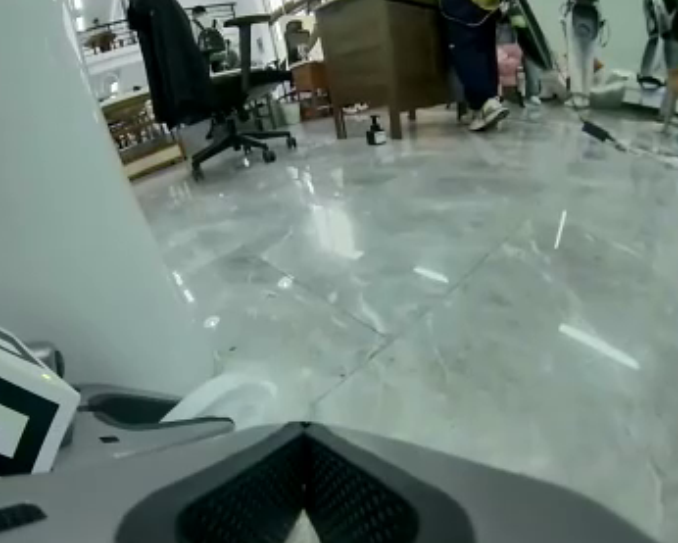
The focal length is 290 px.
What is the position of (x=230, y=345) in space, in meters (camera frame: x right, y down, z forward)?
(-0.135, 0.094, 0.347)

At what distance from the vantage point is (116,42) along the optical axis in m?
5.162

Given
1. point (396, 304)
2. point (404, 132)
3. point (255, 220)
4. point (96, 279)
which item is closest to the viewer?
point (96, 279)

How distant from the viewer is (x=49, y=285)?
148mm

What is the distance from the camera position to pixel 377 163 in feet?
3.389

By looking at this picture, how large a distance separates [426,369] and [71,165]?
1.143 ft

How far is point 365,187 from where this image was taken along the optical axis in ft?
2.643

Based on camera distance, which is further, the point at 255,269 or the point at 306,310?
the point at 255,269

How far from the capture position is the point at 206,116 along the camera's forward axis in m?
1.271

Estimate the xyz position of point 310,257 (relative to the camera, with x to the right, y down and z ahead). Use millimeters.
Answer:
(-49, -24, 508)

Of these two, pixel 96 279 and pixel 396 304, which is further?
pixel 396 304

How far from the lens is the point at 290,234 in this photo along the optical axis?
1.992ft

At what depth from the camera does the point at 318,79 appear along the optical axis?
3627 millimetres

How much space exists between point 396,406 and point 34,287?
304mm

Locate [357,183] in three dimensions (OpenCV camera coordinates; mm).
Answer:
(57, -258, 855)

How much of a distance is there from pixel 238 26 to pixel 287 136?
67.0 cm

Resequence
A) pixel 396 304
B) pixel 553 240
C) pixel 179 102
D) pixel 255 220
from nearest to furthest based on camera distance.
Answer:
1. pixel 396 304
2. pixel 553 240
3. pixel 255 220
4. pixel 179 102

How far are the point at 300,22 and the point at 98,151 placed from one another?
4.853 meters

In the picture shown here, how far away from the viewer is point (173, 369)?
0.816 ft

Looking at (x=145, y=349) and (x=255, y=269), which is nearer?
(x=145, y=349)

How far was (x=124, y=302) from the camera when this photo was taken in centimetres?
20.3

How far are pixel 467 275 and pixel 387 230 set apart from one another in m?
0.194

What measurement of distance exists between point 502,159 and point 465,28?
0.893 meters
